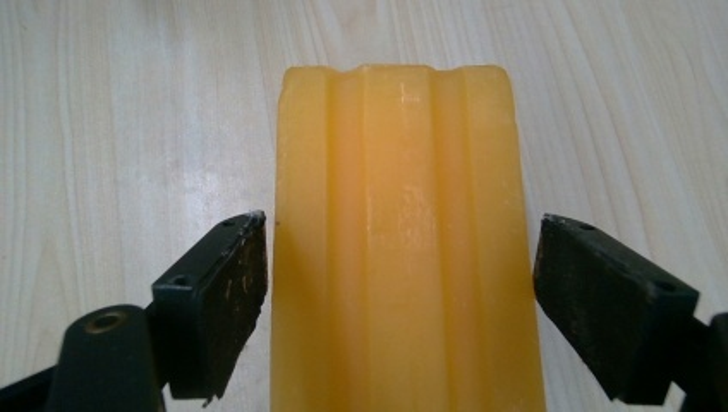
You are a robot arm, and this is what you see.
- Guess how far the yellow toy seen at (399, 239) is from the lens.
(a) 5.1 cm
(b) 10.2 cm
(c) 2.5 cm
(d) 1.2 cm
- (b) 10.2 cm
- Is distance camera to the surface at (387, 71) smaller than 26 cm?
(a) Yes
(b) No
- (a) Yes
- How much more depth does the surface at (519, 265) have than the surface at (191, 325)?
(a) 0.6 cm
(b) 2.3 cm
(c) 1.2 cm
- (b) 2.3 cm
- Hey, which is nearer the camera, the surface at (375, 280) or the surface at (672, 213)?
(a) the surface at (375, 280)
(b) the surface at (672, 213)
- (a) the surface at (375, 280)
